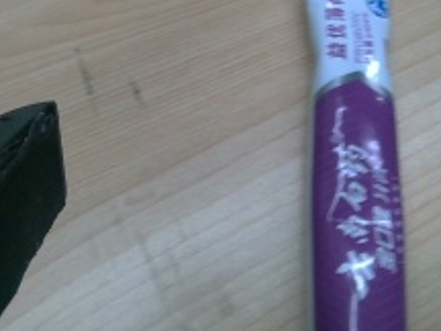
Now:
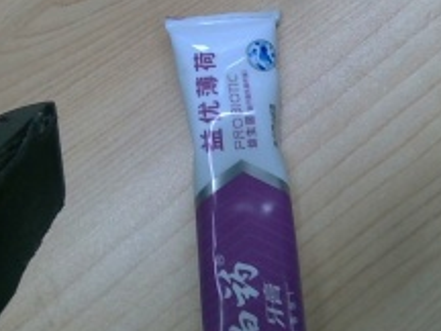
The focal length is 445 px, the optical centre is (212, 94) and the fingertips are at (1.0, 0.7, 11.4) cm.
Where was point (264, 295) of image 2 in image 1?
[372, 173]
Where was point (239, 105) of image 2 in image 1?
[360, 33]
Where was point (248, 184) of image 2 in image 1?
[362, 89]
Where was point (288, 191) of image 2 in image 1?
[393, 104]
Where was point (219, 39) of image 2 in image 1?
out of view
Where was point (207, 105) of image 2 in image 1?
[334, 26]
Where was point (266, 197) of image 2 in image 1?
[377, 101]
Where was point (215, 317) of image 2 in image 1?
[328, 183]
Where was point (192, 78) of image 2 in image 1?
[322, 8]
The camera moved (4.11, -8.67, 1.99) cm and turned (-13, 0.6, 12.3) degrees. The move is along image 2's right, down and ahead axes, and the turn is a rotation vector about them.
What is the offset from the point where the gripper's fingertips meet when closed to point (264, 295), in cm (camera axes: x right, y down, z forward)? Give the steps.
Match in image 1: (372, 173)
Lens distortion: small
Corrected for the turn = (372, 173) rotated by (13, -0.6, -12.3) degrees = (368, 37)
Shift in y = 37 - 295 = -258 px
Pixels from centre = 37 - 94 = -57 px
Depth = (focal length * move down - pixels from centre * move ahead) / shift = (445 * (-8.67) - (-57) * 1.99) / (-258) = (-3858.15 - (-113.43)) / (-258) = -3744.72 / (-258) = 14.5 cm
Right of the camera = (x - centre x) * depth / focal length = (264 - 212) * 14.5 / 445 = 1.7 cm
Down from the camera = (y - centre y) * depth / focal length = (295 - 94) * 14.5 / 445 = 6.5 cm
From the fingertips = (right, down, depth) - fingertips = (1.7, 6.5, 14.5) - (1.0, 0.7, 11.4) = (0.7, 5.8, 3.1) cm
Between the fingers? no
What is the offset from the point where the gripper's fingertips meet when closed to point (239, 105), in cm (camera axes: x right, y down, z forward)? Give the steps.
Match in image 1: (360, 33)
Lens distortion: small
Corrected for the turn = (360, 33) rotated by (13, -0.6, -12.3) degrees = (336, -107)
Shift in y = -107 - 105 = -212 px
Pixels from centre = -107 - 94 = -201 px
Depth = (focal length * move down - pixels from centre * move ahead) / shift = (445 * (-8.67) - (-201) * 1.99) / (-212) = (-3858.15 - (-399.99)) / (-212) = -3458.16 / (-212) = 16.3 cm
Right of the camera = (x - centre x) * depth / focal length = (239 - 212) * 16.3 / 445 = 1.0 cm
Down from the camera = (y - centre y) * depth / focal length = (105 - 94) * 16.3 / 445 = 0.4 cm
From the fingertips = (right, down, depth) - fingertips = (1.0, 0.4, 16.3) - (1.0, 0.7, 11.4) = (0.0, -0.3, 4.9) cm
Between the fingers? no
